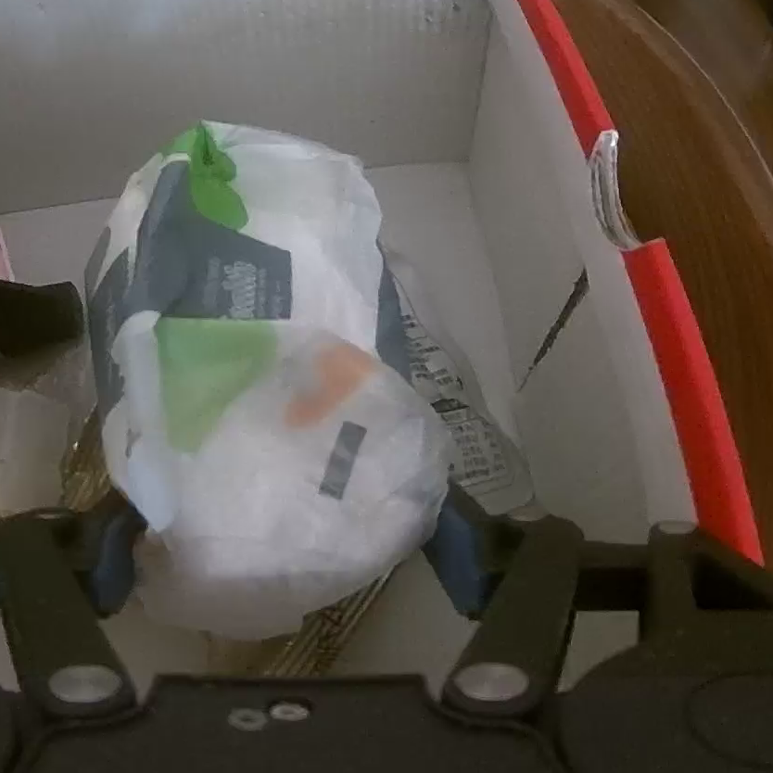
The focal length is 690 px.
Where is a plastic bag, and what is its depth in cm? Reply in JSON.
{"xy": [277, 449], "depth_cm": 10.8}
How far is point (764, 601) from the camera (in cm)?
6.4
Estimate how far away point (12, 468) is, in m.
0.178
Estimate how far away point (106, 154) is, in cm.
24.8
